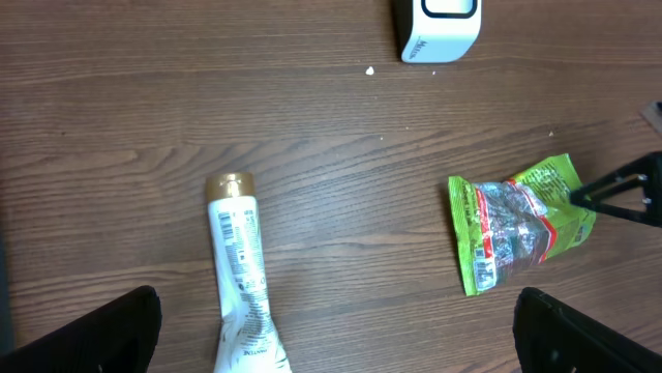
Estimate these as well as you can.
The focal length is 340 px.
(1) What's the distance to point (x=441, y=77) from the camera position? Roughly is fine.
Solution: 18 in
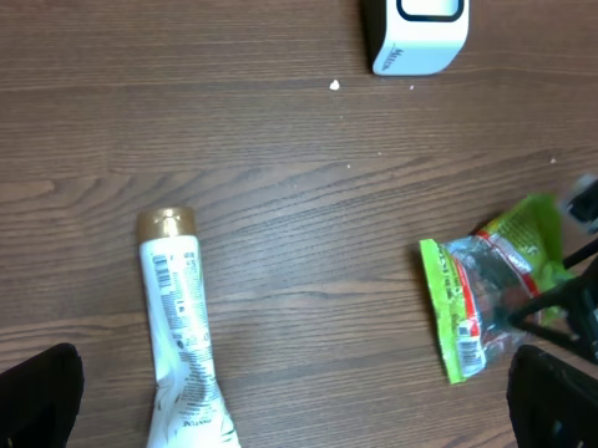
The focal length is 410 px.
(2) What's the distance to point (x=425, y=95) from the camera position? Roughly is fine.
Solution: 18 in
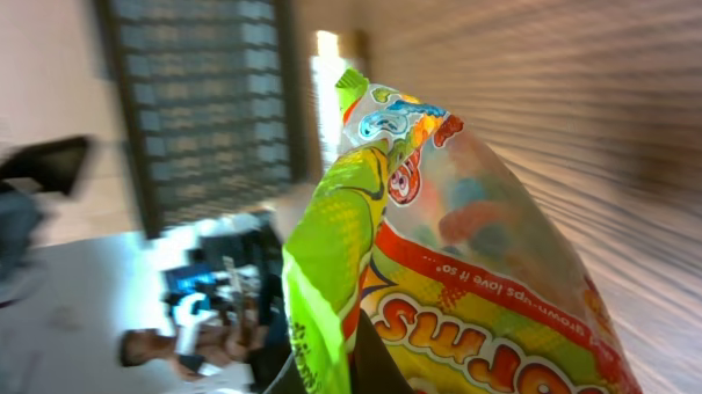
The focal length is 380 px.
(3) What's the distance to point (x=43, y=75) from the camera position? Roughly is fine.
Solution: 27 in
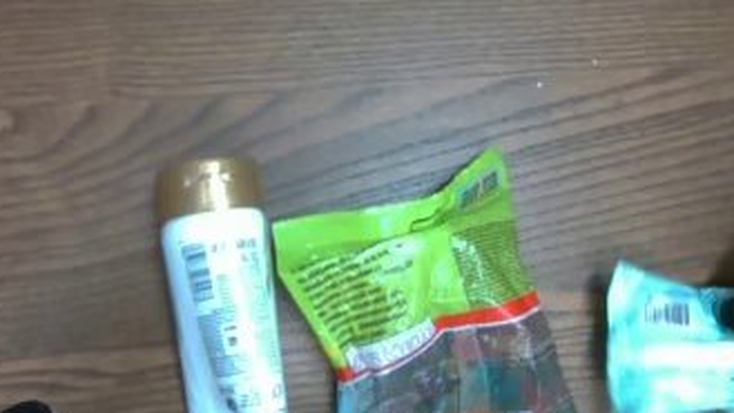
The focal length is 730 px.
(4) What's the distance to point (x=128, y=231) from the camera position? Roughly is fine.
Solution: 15 in
